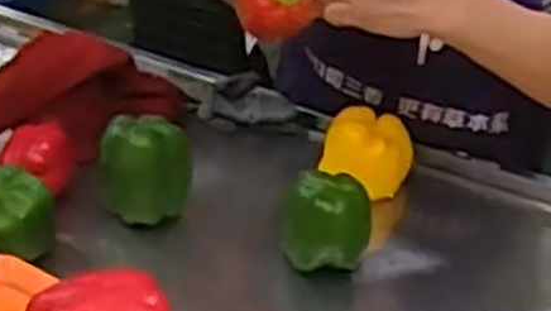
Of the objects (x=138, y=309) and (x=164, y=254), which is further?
(x=164, y=254)

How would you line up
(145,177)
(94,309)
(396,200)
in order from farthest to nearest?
(396,200)
(145,177)
(94,309)

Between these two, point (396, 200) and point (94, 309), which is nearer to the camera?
point (94, 309)

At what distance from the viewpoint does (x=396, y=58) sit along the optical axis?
1115mm

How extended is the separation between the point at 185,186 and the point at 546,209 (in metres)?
0.405

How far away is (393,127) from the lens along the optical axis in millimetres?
1079

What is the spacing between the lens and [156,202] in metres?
1.019

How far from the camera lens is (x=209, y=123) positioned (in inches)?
46.20

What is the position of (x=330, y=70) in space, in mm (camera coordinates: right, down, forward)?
(64, -99, 1172)

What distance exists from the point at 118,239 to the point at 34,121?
16.4 centimetres

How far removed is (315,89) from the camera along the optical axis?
3.882ft

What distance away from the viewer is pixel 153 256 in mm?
1054

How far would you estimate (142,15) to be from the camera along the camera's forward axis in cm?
269.4

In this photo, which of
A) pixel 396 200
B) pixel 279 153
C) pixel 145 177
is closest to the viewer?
pixel 145 177

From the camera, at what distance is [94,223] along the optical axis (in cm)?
106.4

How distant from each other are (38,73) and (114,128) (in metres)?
0.150

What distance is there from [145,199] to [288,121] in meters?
0.259

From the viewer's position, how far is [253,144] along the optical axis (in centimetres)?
123.3

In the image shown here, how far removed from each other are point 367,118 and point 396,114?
0.076m

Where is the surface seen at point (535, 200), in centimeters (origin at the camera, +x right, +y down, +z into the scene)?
(29.6, 5.1, 113.7)

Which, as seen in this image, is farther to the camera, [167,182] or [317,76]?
[317,76]

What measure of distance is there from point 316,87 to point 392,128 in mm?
141

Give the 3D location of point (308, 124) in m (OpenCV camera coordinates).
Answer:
(0.041, -0.038, 1.224)
